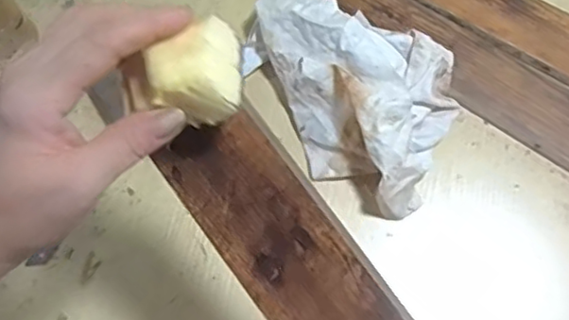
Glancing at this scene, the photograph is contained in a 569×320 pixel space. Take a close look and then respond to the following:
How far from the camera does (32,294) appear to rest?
0.553 m

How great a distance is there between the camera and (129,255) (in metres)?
0.551

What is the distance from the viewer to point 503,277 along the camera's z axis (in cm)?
54.7

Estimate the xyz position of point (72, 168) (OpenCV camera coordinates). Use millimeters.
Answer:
(-94, 3, 280)

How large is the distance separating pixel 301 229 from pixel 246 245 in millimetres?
31

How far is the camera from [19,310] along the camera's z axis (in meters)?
0.548

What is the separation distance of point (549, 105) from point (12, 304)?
1.617 feet

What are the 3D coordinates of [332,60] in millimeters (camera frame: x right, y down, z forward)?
(41, -87, 544)

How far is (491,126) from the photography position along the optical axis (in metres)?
0.576

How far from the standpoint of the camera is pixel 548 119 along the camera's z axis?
558 mm

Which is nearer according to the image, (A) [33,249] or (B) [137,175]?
(A) [33,249]

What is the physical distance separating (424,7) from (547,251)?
0.245 m

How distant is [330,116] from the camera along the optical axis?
1.812 feet

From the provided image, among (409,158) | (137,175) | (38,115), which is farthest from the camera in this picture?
(137,175)

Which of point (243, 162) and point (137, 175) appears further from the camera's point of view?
point (137, 175)

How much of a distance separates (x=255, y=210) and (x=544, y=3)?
40.5 cm

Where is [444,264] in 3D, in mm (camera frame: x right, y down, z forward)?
(135, 86, 553)

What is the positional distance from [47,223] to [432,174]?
0.360 m

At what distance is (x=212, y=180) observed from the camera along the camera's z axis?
0.342m

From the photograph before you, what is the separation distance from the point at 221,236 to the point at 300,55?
25.4 centimetres

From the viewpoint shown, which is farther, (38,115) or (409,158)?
(409,158)

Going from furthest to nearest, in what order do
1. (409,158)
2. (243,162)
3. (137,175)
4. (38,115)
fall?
(137,175)
(409,158)
(243,162)
(38,115)

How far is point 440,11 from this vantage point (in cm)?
60.0
